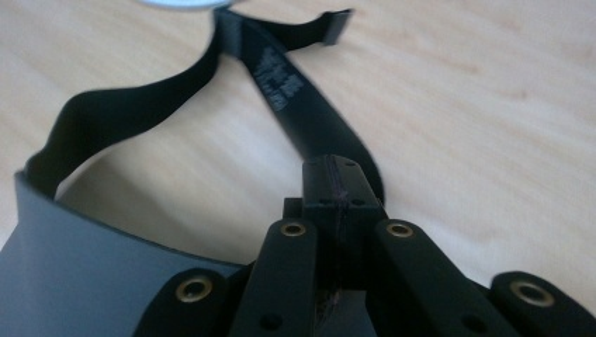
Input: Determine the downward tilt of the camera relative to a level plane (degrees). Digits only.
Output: 65
